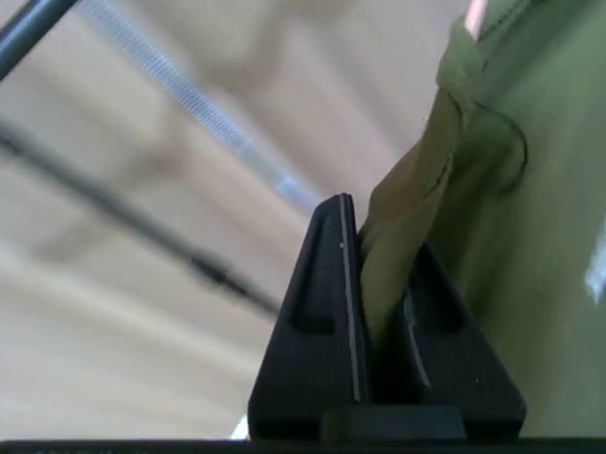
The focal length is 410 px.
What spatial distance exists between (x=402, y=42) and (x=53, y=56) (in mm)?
493

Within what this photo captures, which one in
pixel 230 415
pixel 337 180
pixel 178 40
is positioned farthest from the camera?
pixel 230 415

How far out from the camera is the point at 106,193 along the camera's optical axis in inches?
26.11

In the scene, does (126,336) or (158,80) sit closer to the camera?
(158,80)

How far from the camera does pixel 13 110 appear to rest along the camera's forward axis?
1.837 ft

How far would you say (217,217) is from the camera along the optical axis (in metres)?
0.761

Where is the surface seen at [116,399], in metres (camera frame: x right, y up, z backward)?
(-0.444, -0.413, -1.005)

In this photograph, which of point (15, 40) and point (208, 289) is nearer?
point (15, 40)

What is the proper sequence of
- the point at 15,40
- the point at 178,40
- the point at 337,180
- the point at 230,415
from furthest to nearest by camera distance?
the point at 230,415 → the point at 337,180 → the point at 178,40 → the point at 15,40

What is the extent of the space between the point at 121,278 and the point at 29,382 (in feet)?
1.131

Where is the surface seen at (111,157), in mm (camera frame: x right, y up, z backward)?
(-287, 106, -635)

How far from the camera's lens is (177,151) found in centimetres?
64.9

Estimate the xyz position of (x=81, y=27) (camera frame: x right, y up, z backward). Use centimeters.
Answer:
(-26.7, 24.2, -51.1)

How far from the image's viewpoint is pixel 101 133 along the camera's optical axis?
1.992ft

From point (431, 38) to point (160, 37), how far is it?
418 millimetres

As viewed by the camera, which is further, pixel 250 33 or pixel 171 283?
pixel 171 283

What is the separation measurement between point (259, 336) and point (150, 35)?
698mm

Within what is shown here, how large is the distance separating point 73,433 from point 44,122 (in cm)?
84.1

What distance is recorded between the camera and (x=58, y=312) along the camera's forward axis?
784 millimetres

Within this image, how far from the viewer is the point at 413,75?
697 mm

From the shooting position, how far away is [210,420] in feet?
3.979

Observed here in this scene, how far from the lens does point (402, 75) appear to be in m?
0.691

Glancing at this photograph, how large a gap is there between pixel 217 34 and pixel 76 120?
0.230 metres
